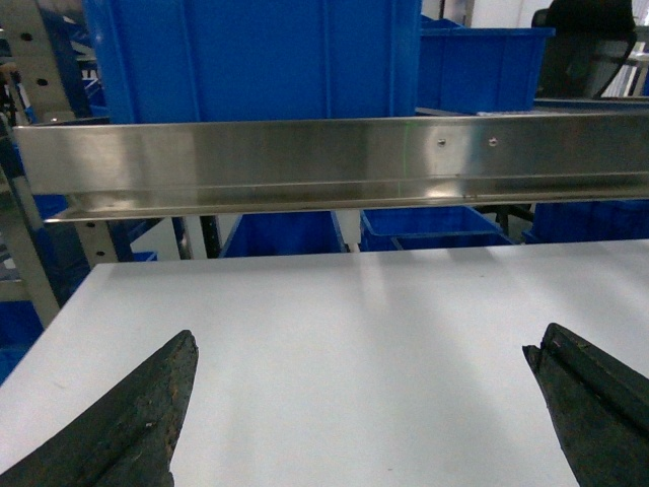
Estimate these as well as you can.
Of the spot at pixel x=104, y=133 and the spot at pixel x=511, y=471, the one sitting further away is the spot at pixel x=104, y=133.
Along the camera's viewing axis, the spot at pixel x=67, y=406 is 34.0 cm out.
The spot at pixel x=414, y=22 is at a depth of 40.6 cm.
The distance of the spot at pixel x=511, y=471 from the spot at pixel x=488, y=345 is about 13.3 cm.
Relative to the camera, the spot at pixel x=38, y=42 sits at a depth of 47.0 cm.
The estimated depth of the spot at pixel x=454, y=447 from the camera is 30.2 cm.
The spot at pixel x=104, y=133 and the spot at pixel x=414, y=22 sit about 32.5 cm from each other.
